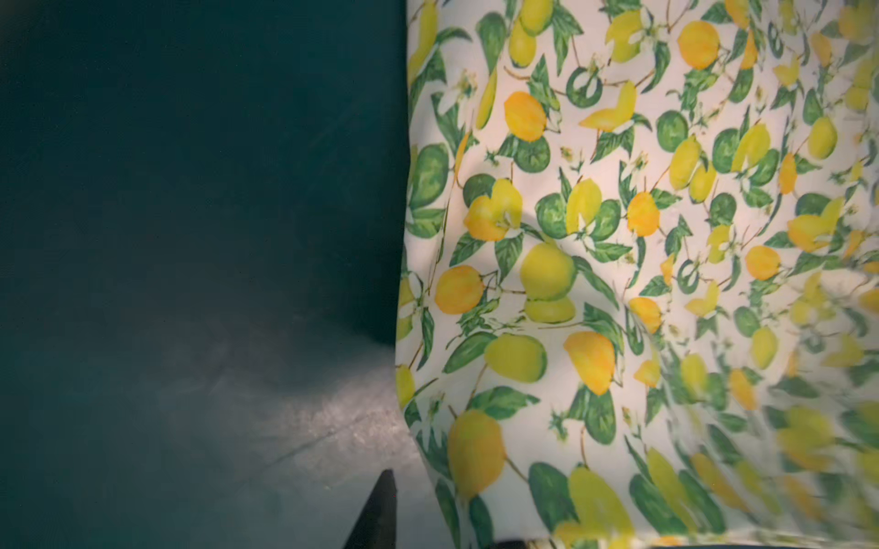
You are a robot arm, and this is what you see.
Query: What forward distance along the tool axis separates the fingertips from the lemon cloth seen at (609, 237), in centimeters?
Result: roughly 10.0 cm
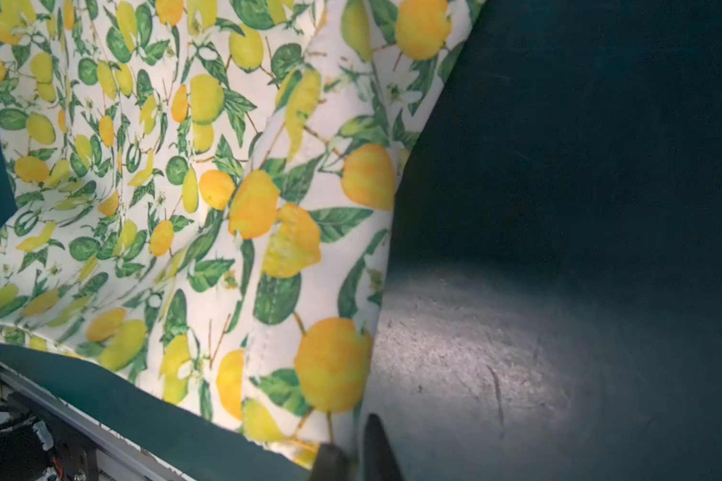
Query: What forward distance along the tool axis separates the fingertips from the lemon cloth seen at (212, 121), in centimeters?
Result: roughly 13.5 cm
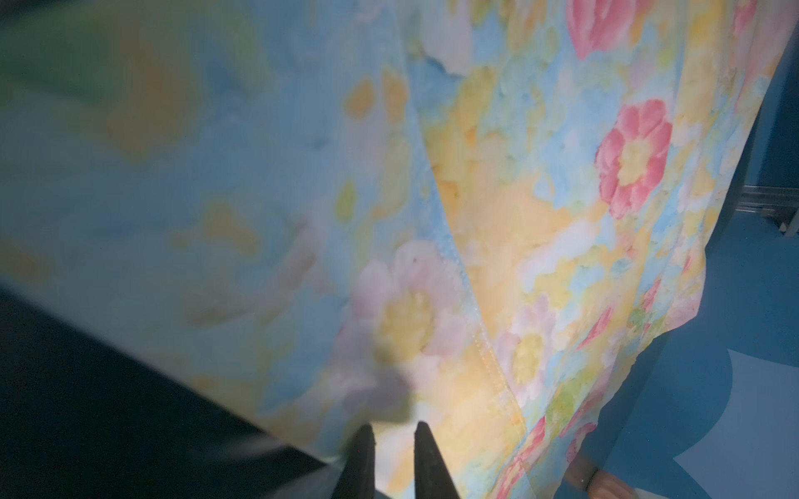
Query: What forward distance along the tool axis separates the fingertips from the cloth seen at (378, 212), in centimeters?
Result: roughly 0.6 cm
